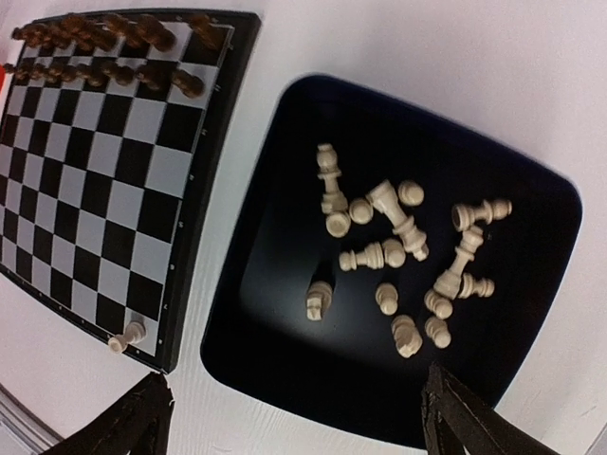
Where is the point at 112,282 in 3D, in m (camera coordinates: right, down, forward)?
(-0.147, 0.043, 0.230)

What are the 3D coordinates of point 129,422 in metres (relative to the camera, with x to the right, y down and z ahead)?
(-0.043, 0.050, 0.066)

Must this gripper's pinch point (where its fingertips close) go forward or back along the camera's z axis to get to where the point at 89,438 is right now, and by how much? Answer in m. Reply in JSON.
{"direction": "back", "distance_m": 0.040}

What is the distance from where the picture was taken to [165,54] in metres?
0.205

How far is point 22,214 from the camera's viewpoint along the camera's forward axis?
0.795 ft

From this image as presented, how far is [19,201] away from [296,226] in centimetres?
27.7

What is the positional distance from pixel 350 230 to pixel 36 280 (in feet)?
0.970

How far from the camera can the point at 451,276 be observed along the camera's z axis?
0.192 metres

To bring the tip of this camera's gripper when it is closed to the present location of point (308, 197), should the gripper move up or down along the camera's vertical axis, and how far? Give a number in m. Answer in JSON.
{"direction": "up", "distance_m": 0.072}

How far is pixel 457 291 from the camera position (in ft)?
0.629

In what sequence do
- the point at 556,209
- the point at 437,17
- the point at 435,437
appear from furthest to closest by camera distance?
1. the point at 437,17
2. the point at 556,209
3. the point at 435,437

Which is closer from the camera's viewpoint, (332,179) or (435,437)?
(435,437)

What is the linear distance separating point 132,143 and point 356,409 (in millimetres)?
243

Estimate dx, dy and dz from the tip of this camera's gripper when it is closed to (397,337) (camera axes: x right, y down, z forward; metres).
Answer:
(0.064, 0.017, 0.098)

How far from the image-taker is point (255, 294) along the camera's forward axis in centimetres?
22.7

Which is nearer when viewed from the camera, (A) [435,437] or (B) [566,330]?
(A) [435,437]

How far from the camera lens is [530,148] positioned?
0.620ft

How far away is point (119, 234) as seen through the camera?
22.4 cm

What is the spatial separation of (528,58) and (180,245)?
0.968ft

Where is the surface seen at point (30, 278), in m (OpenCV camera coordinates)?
(-0.265, 0.050, 0.247)

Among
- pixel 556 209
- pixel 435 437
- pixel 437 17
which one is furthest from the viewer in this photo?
pixel 437 17

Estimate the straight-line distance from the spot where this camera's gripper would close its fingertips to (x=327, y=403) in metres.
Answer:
0.114

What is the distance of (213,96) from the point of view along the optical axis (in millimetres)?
204

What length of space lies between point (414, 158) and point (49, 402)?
0.478m

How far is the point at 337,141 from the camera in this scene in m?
0.208

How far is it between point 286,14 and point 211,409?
0.323 meters

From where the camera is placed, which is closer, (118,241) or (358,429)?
(358,429)
